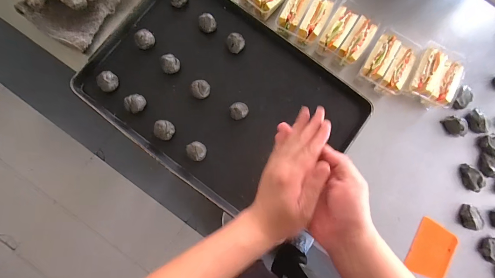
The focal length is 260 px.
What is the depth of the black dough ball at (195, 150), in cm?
59.5
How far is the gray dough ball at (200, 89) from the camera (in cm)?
61.6
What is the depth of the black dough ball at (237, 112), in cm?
61.1
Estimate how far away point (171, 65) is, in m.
0.605
